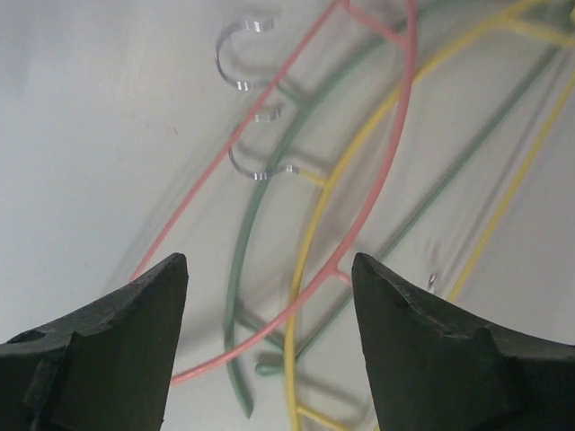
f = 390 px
How far does the spot at pixel column 97, row 160 lie from the point of view of this shot? Give it in cm.
Answer:
30.5
Using depth, how far is the spot at pixel column 134, row 176 from the spot at pixel column 97, row 160? Give it in cm.
Answer:
3.4
Find the depth of the spot at pixel column 134, row 176. Give it in cm.
Answer:
30.3
Quick one: depth of the spot at pixel column 325, row 377? Give it in cm.
Answer:
29.9
Estimate the distance between the camera and the spot at pixel column 571, row 282. Give it in cm.
Answer:
28.6
Tell me how far into the scene the spot at pixel column 261, row 131 sits, measured from the camera. Give it in cm.
Answer:
29.6
Compute the depth of the spot at pixel column 337, row 306 in camera coordinates. Give it in cm.
Answer:
29.6
